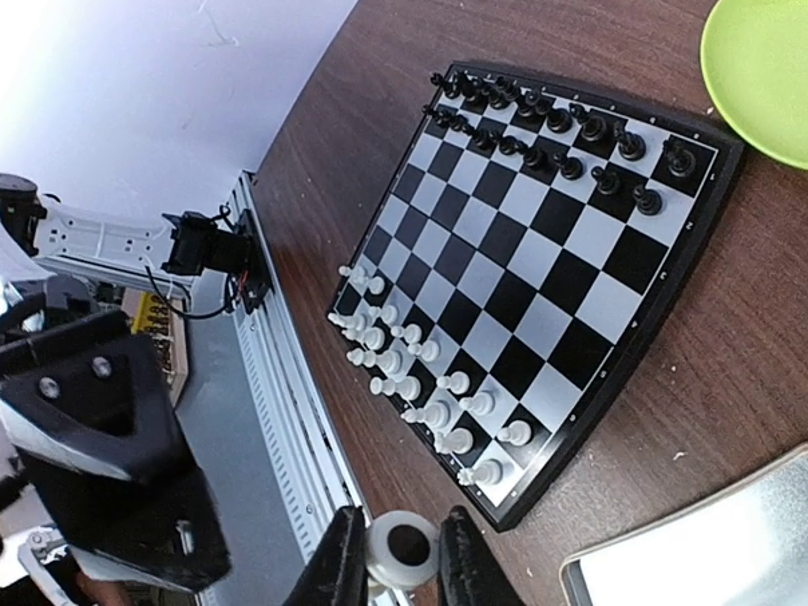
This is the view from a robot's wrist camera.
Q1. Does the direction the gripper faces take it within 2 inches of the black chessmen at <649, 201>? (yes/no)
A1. No

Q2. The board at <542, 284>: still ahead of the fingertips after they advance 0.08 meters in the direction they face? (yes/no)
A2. Yes

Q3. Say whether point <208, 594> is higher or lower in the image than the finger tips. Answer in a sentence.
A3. Point <208, 594> is lower in the image.

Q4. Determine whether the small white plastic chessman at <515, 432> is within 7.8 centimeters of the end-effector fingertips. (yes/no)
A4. No

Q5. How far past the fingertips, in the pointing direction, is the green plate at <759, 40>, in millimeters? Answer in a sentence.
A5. The approach-axis offset between the TCP and the green plate at <759, 40> is 173 millimeters.

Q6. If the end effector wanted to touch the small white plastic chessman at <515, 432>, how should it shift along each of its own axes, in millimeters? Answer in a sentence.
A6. Move the gripper 71 millimeters to the right, 101 millimeters down and 139 millimeters forward.

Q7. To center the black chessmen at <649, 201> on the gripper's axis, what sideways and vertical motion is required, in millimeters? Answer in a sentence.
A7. It's 140 millimeters to the right and 38 millimeters up in the gripper's frame.

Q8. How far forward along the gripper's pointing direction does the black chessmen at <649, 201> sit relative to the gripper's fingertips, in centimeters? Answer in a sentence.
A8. Along the gripper's pointing direction, the black chessmen at <649, 201> lies ahead of the fingertips by 16.2 centimeters.

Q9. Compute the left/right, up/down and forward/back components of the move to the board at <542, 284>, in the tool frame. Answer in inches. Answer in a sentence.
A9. It's 3.6 inches to the right, 1.0 inches down and 7.6 inches forward in the gripper's frame.

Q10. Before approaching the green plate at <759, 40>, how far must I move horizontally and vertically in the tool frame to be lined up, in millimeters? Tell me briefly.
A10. It's 223 millimeters to the right and 147 millimeters up.

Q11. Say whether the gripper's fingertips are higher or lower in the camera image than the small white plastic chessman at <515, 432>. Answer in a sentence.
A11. In the camera image, the gripper's fingertips appear lower than the small white plastic chessman at <515, 432>.

